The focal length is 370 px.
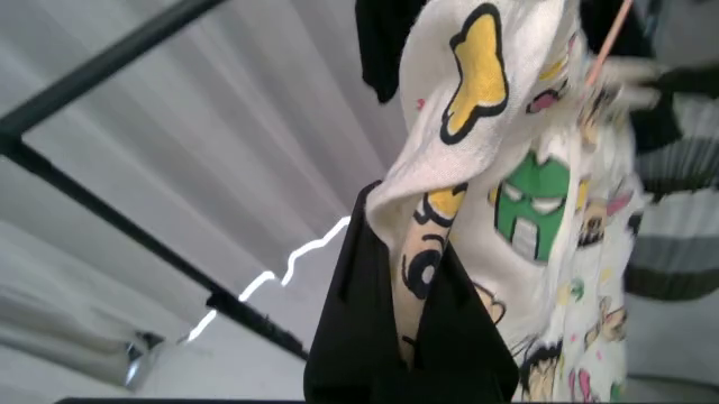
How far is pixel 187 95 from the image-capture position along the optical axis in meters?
1.116

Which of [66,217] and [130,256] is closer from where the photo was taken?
[66,217]

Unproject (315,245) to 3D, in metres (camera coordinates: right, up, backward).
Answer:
(-0.198, -0.190, -1.700)

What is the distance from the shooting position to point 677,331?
3.111 feet

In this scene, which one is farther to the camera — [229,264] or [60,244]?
[229,264]

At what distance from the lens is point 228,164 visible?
4.299 ft

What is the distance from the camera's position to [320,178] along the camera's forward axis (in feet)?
4.902

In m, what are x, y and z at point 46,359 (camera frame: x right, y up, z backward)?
(-1.158, -0.578, -1.341)

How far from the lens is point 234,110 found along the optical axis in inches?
47.49

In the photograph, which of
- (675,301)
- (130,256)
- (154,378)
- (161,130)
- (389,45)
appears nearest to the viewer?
(389,45)

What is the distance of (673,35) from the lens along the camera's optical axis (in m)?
1.472

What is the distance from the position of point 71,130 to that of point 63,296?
640mm

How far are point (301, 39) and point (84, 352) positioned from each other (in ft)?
4.885

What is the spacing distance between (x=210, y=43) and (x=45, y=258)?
88.6 cm

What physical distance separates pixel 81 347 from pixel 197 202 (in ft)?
2.603

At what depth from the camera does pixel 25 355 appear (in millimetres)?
1287

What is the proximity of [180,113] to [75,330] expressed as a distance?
0.998 m

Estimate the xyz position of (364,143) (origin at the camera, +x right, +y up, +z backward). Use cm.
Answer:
(2.7, 24.9, -149.4)

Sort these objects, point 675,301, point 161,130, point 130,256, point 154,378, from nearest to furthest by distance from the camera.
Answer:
point 675,301
point 161,130
point 130,256
point 154,378

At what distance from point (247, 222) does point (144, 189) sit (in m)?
0.402

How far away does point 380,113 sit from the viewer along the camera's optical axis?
1.445 metres

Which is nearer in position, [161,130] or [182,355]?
[161,130]

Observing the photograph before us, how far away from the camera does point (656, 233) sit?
0.788 metres
